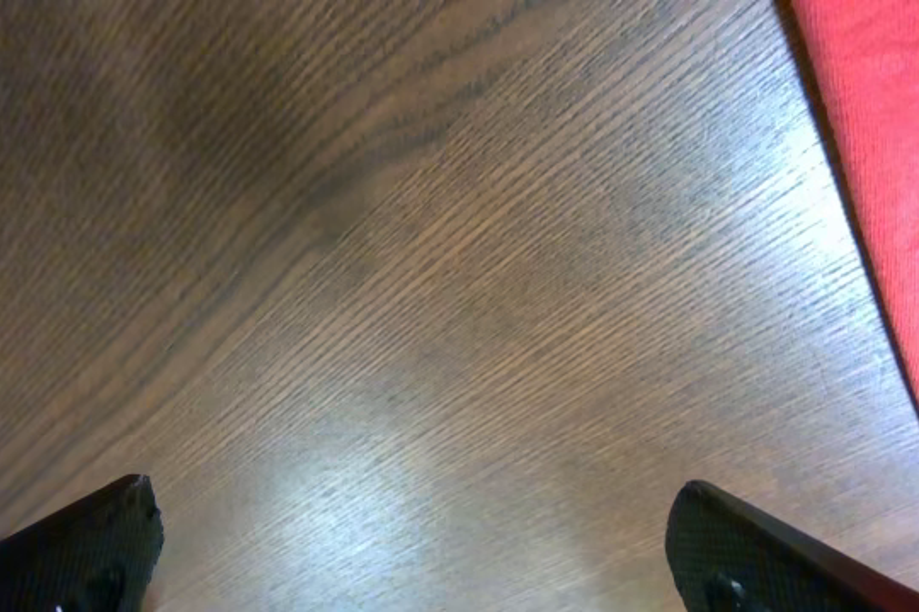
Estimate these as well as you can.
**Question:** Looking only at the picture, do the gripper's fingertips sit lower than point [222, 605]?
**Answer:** No.

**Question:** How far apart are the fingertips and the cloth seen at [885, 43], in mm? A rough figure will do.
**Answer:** That's about 145 mm.

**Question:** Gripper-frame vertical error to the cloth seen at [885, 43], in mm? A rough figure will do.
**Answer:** Move the gripper 73 mm up.

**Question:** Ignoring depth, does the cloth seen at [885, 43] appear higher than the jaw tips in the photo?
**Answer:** Yes.

